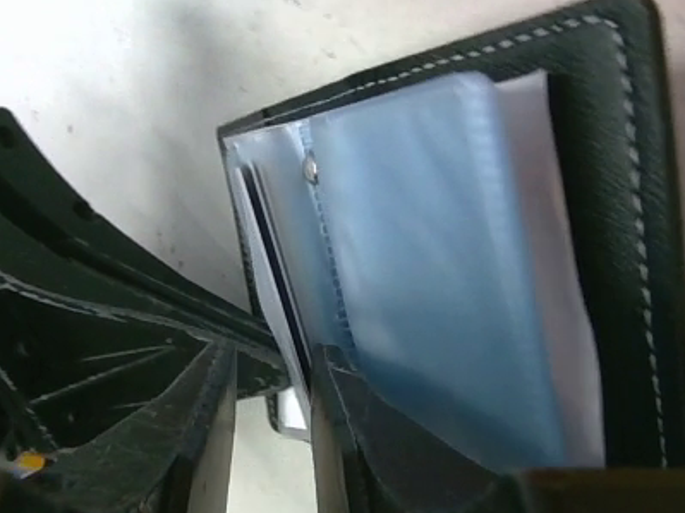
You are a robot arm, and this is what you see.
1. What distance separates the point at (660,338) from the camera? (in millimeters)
I'd estimate 107mm.
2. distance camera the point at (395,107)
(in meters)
It's about 0.122m away.
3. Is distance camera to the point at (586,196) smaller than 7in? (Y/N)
Y.
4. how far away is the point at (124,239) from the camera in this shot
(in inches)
Roughly 8.1in.
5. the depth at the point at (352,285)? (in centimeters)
13.9cm.
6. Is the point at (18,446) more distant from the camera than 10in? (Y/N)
N.
